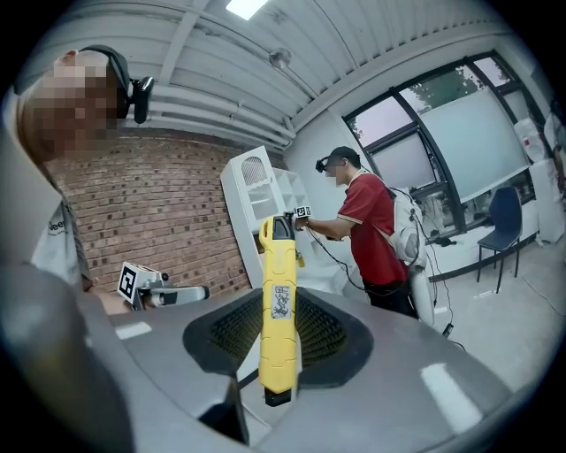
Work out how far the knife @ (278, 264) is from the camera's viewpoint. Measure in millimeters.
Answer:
110 millimeters
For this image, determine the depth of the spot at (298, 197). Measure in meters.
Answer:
1.666 meters
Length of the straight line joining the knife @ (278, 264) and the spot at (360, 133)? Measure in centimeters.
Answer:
237.7 centimeters
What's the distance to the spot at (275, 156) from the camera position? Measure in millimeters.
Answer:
2043 millimeters
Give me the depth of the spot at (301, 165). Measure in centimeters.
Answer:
199.8 centimeters
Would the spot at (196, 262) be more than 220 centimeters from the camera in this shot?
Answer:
No
